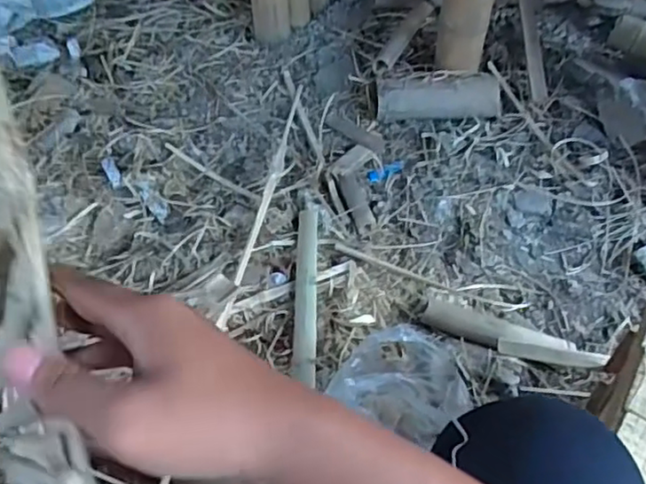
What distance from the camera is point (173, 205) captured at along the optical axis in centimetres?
116.8

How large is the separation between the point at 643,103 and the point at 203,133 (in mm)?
885

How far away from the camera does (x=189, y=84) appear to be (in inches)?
56.05

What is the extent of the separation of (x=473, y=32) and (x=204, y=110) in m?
0.578

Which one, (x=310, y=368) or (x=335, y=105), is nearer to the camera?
(x=310, y=368)

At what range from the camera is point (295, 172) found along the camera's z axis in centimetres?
122.3

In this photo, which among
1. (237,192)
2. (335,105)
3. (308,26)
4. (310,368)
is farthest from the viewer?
(308,26)

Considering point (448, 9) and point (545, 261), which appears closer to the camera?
point (545, 261)

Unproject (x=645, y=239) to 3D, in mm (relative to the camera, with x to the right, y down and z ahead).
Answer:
(581, -4, 1129)

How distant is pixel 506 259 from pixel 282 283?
1.323 feet

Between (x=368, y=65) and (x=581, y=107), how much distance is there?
468 millimetres

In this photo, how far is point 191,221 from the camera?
1.139 metres

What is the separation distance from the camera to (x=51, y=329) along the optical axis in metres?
0.318

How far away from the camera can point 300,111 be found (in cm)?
134.1

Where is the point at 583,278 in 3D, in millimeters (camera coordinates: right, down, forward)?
(454, 64, 1096)

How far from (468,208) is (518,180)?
127mm

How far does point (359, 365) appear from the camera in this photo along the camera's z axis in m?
0.895

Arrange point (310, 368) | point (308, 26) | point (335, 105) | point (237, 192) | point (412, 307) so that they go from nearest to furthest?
1. point (310, 368)
2. point (412, 307)
3. point (237, 192)
4. point (335, 105)
5. point (308, 26)

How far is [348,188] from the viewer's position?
3.924 ft

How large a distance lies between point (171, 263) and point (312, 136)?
1.334 feet

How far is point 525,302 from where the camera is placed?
106.7 cm

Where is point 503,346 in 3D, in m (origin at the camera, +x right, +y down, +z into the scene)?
(0.249, 0.144, 0.870)

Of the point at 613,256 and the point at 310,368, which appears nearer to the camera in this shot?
the point at 310,368
